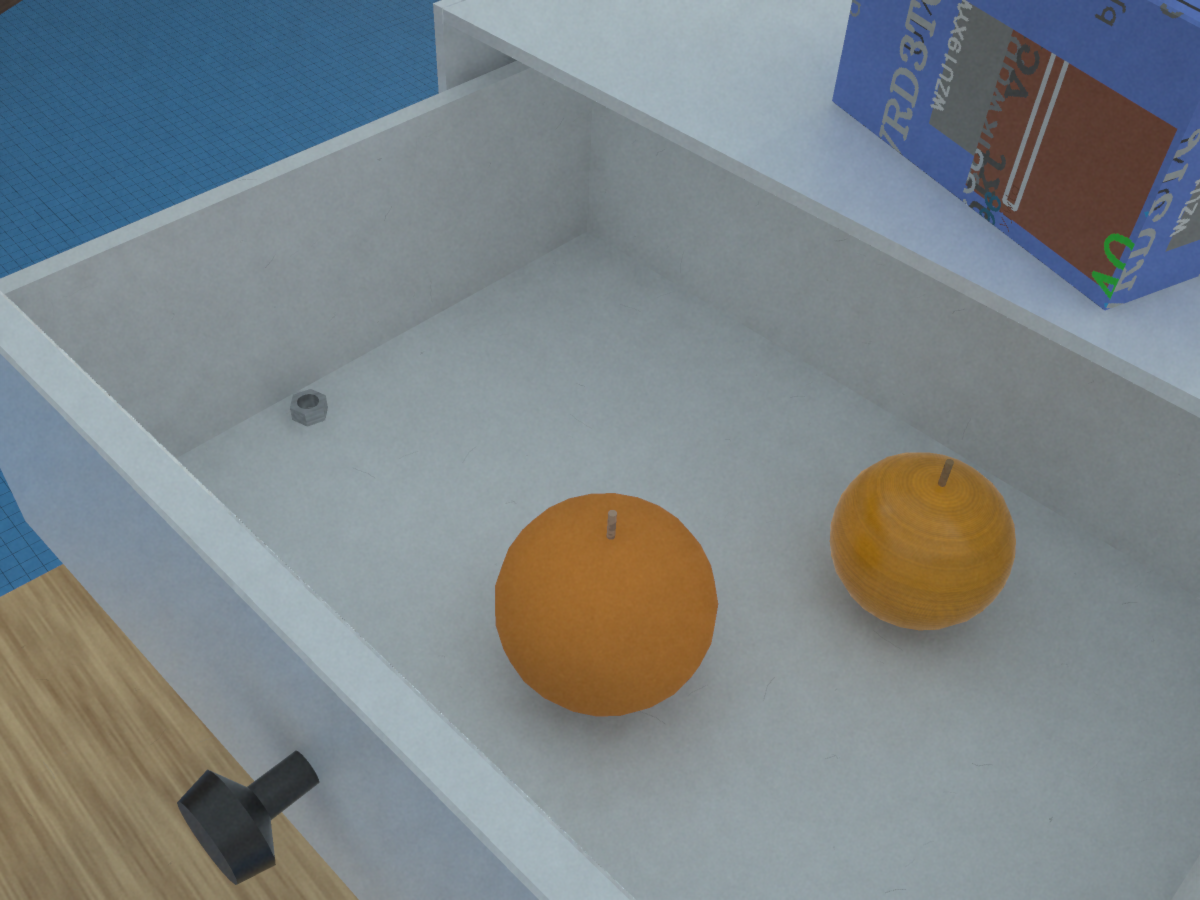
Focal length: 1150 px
Q: The nut at (306, 402) — depth?
A: around 45.4 centimeters
Q: Estimate depth: pixel (726, 494).
A: around 43.2 centimeters
Q: How far away does pixel (569, 831) sit from the point where this was shot?
A: around 33.5 centimeters
Q: Depth of pixel (539, 810) from the viewer?
A: around 21.3 centimeters
Q: Find the depth of pixel (717, 2).
A: around 44.3 centimeters
Q: What depth would a depth sensor at the camera report for pixel (159, 287)?
A: around 38.7 centimeters
Q: Need depth of pixel (426, 661) from the camera.
A: around 37.4 centimeters
